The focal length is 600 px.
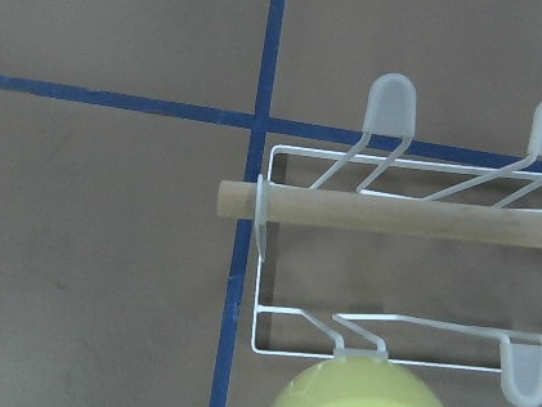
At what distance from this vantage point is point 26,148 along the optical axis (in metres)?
0.400

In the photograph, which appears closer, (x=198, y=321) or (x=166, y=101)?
(x=198, y=321)

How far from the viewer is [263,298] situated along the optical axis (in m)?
0.379

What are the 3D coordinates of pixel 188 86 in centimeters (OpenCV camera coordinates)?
(-5.4, -7.6, 40.6)

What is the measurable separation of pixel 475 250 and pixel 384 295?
68 mm

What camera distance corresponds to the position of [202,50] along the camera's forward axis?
1.348 ft

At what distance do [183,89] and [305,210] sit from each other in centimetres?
21.9

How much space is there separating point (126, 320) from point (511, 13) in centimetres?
33.0

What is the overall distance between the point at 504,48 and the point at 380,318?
0.669 feet

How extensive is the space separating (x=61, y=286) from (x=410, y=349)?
223 millimetres

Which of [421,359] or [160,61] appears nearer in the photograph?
[421,359]

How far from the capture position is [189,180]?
395 mm

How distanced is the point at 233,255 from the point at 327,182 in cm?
7.7

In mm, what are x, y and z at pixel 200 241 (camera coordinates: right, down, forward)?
(-45, 25, 387)

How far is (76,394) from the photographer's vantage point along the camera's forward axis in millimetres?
371

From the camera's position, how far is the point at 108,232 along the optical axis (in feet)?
1.278

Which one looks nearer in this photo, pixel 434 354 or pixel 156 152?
pixel 434 354

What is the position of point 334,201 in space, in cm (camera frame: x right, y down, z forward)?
(2.3, -0.1, 21.3)

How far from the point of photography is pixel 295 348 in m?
0.372

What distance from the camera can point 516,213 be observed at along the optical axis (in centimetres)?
21.2

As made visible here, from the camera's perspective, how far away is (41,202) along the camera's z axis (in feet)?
1.291
